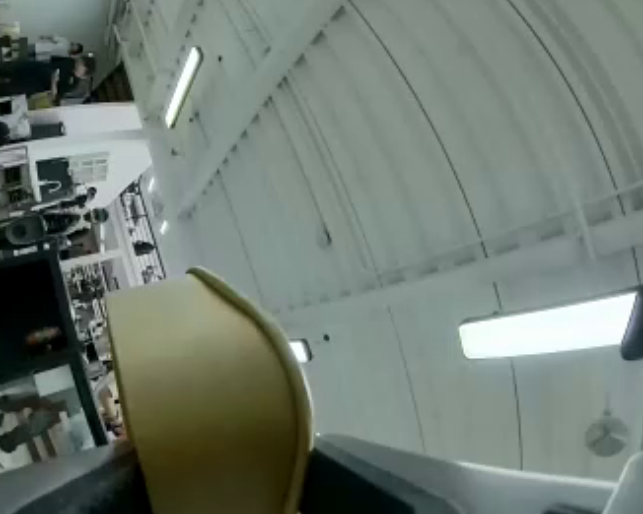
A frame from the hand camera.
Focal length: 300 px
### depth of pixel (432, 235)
~1.73 meters

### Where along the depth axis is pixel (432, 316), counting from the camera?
~1.79 meters

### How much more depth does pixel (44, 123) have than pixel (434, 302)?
~1.23 meters

